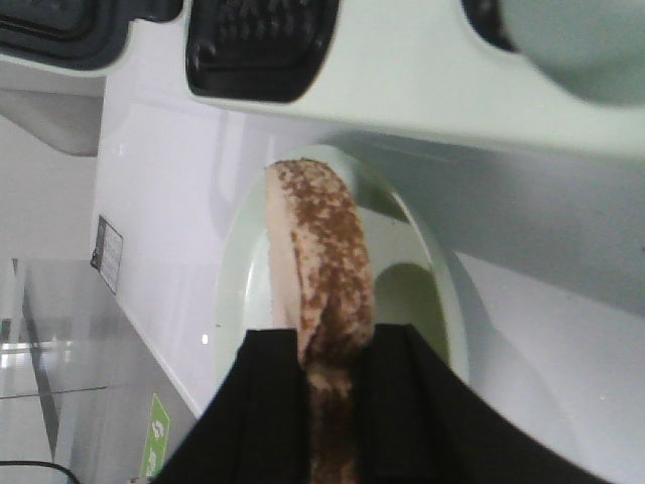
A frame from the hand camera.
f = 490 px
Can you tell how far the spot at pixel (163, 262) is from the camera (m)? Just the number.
0.463
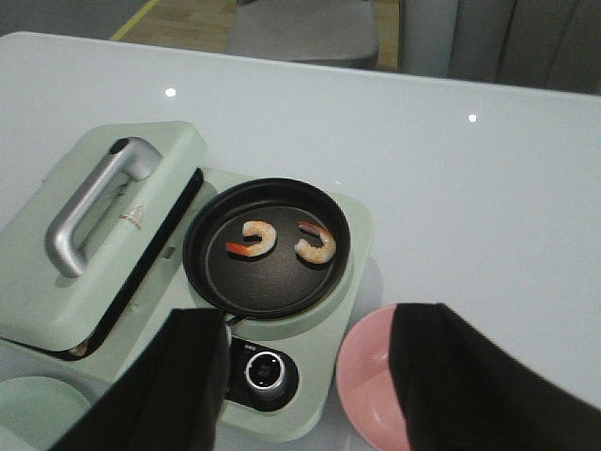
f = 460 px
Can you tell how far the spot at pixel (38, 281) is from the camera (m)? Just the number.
0.388
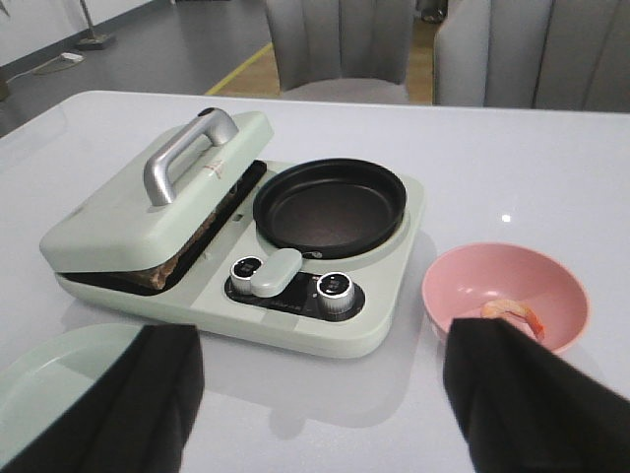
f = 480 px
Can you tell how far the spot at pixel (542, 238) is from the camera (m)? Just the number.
0.546
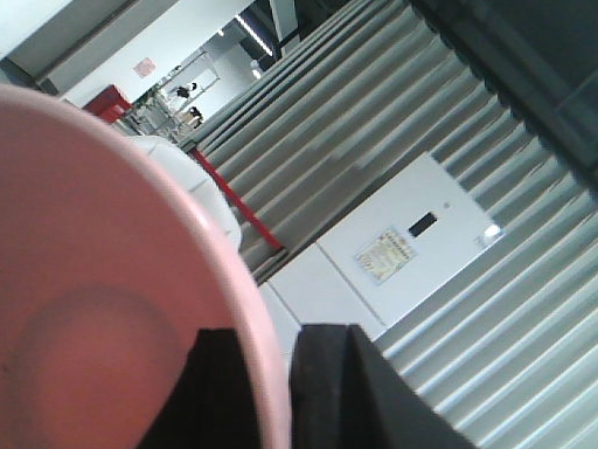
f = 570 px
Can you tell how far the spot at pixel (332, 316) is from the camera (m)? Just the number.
2.919
